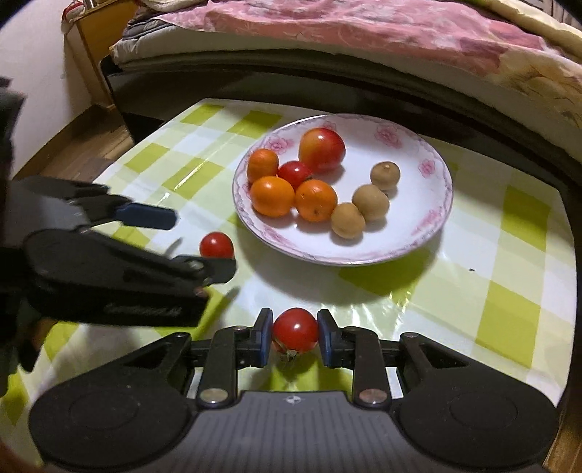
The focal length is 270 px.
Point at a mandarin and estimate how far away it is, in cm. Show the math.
Position in the image: (271, 193)
Edge pixels: (250, 192), (293, 200)
Size in pixels = √((293 - 250)² + (200 - 192)²) = 44 px
Physical size ≈ 3.5 cm
Depth = focal length · physical size / size in pixels = 270 · 3.5 / 44 = 21.5 cm
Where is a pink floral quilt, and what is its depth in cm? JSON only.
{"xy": [352, 25], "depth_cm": 18.5}
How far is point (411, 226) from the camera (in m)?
0.194
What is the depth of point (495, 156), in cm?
20.6
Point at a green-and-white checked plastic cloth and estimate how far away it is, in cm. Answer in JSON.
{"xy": [490, 289], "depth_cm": 16.8}
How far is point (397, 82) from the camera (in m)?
0.234
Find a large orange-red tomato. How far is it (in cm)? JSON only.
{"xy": [322, 148], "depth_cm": 22.3}
